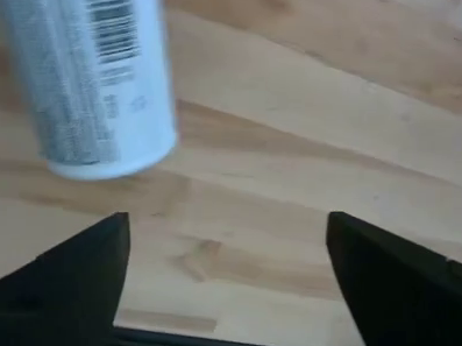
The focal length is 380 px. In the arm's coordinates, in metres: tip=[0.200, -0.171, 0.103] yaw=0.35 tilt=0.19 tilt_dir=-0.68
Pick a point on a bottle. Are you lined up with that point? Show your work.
Bottle: pixel (79, 57)
Spot straight below the gripper: (197, 100)
Gap right in the picture ≈ -0.044 m
Gap up in the picture ≈ 0.040 m
Picture right, in the arm's axes = (cos(yaw), sin(yaw)) = (cos(0.35), sin(0.35)) = (0.939, 0.343)
Picture up, in the arm's axes = (-sin(yaw), cos(yaw)) = (-0.343, 0.939)
Move = gap right × picture right + gap up × picture up = -0.044 × (0.939, 0.343) + 0.040 × (-0.343, 0.939) = (-0.055, 0.022) m
New position = tip + move = (0.200, -0.171) + (-0.055, 0.022) = (0.145, -0.149) m
Length of the move = √((-0.055)² + 0.022²) = 0.059 m
Lined up (within 0.02 m)? 0.059 ≥ 0.02, so no
